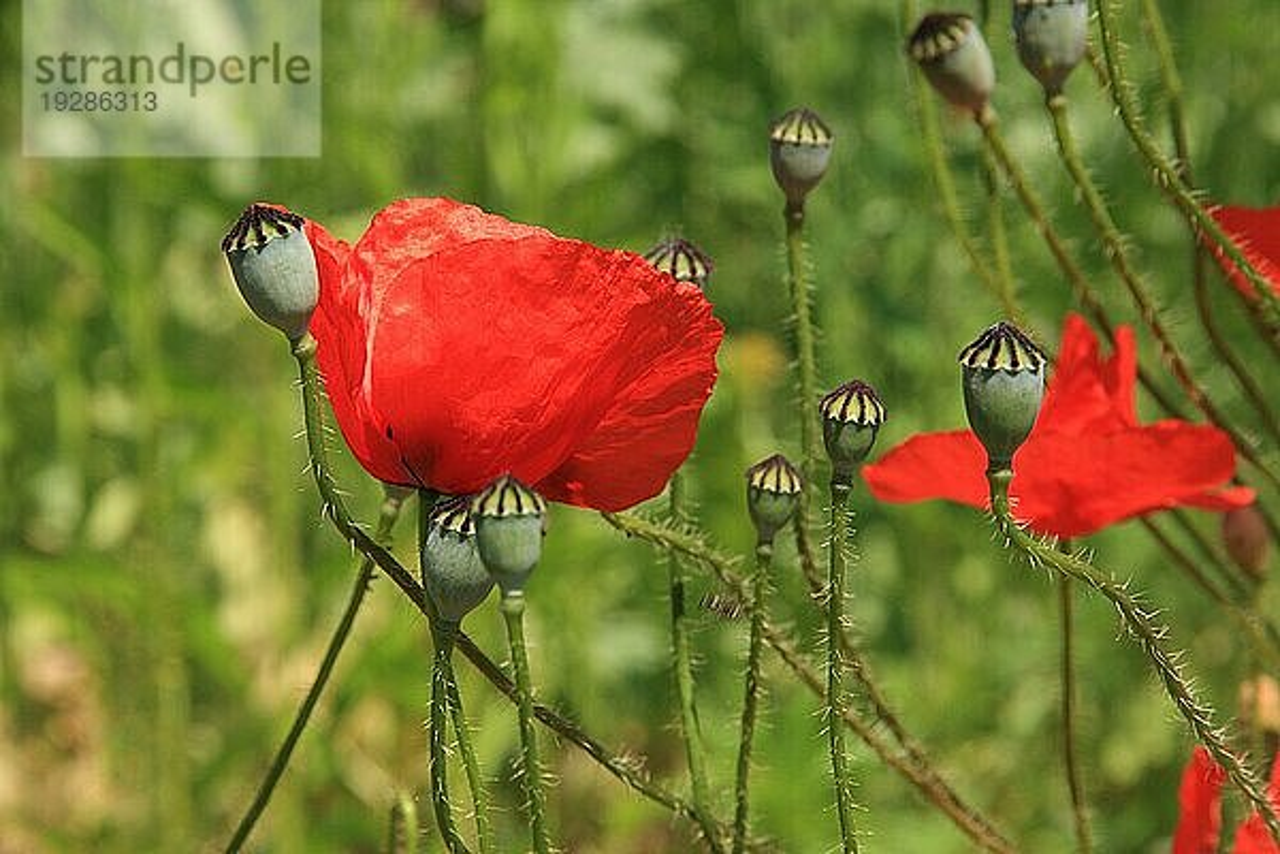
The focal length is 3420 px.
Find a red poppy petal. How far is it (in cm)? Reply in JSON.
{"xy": [1118, 475], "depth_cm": 52.2}
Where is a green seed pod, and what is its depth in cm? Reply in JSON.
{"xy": [1001, 389], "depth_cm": 42.9}
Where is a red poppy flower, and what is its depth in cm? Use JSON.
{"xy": [508, 357], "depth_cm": 46.5}
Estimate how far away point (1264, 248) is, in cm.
53.8
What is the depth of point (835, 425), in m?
0.436
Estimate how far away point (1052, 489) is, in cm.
52.6
